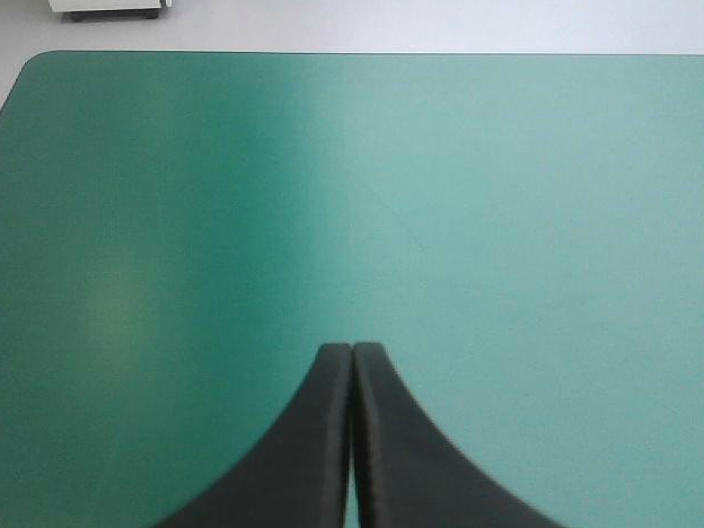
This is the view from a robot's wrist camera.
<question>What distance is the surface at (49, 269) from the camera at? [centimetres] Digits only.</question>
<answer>46.3</answer>
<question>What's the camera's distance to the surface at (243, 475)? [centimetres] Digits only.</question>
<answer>7.2</answer>
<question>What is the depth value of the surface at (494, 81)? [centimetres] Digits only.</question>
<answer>62.1</answer>
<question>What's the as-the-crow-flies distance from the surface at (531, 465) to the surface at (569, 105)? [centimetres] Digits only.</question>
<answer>39.4</answer>
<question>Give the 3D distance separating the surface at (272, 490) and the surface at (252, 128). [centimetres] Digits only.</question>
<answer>53.7</answer>
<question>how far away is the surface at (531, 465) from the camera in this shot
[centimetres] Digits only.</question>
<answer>38.1</answer>
